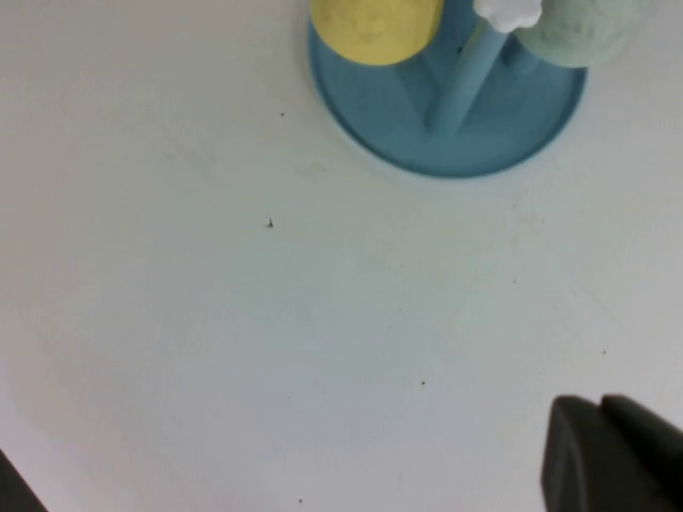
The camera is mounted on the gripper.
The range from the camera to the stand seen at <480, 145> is 43 cm.
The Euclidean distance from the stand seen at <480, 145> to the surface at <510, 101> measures 4 cm.
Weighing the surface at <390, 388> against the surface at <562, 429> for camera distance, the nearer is the surface at <562, 429>.
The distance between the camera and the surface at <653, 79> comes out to 46 cm.
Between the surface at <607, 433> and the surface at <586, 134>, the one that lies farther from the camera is the surface at <586, 134>.
